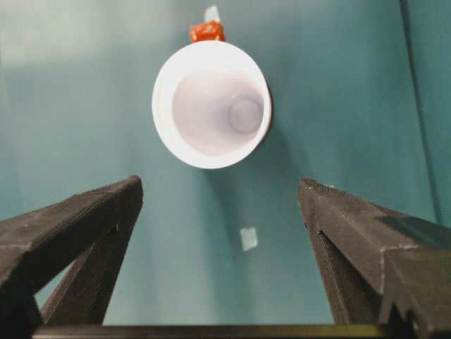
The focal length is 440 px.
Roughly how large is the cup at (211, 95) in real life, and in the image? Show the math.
Actual span: about 7.7 cm
Edge pixels: (211, 40), (211, 168)
Apparent span = 168 - 40 = 128 px
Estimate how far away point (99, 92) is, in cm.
36.6
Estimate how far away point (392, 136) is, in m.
0.352
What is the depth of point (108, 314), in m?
0.371
